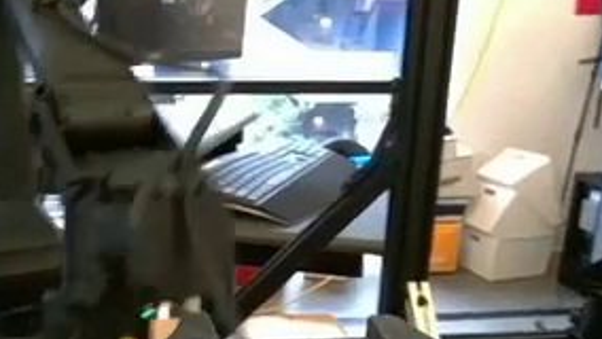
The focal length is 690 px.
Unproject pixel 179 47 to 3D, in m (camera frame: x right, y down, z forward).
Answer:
(-0.184, -0.179, 1.023)

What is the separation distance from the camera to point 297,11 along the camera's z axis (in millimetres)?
3371

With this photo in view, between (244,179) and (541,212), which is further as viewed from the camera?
(541,212)

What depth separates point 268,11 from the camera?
3.334 meters

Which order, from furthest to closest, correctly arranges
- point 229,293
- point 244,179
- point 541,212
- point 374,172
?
1. point 541,212
2. point 244,179
3. point 374,172
4. point 229,293

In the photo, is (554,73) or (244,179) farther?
(554,73)

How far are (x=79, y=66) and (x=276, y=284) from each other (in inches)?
11.02

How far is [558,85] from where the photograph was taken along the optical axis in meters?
3.321

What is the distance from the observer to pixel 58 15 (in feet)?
1.515

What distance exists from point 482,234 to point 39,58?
3021 mm

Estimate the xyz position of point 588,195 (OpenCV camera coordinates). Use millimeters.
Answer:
(1246, 127, 3213)

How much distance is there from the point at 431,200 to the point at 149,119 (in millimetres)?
309

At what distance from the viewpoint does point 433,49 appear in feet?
1.968

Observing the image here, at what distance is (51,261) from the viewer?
55.1 centimetres

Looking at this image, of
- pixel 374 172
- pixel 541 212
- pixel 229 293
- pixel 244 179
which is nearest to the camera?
pixel 229 293

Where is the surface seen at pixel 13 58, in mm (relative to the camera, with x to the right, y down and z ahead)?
(-237, -92, 548)

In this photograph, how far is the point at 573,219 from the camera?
327.6cm

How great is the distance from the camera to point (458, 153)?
10.752ft

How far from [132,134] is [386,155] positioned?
28.8 centimetres

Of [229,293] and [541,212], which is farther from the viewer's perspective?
[541,212]

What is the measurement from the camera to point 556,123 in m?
3.361

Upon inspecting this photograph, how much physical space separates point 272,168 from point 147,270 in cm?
81.1

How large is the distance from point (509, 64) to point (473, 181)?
21.20 inches
